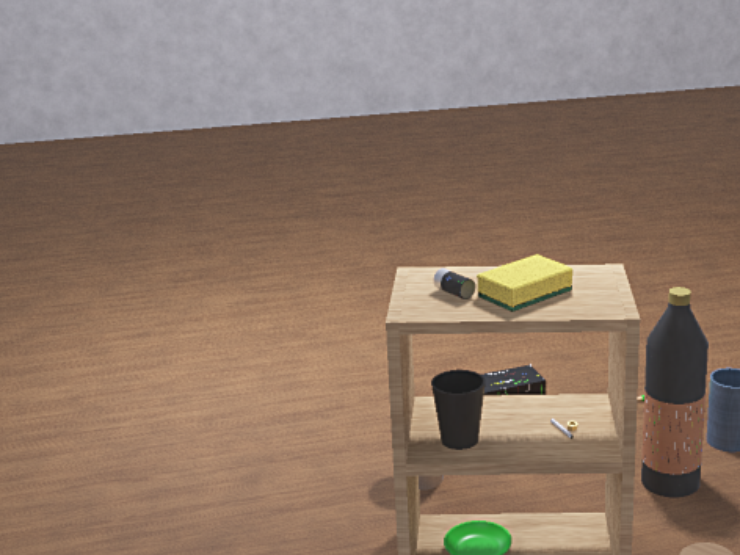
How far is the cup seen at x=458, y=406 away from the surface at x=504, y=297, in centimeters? 15
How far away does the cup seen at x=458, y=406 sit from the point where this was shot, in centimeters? 132
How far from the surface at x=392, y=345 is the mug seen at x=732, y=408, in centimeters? 67
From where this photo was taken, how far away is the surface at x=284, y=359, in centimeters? 210
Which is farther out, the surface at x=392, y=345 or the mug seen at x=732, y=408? mug seen at x=732, y=408
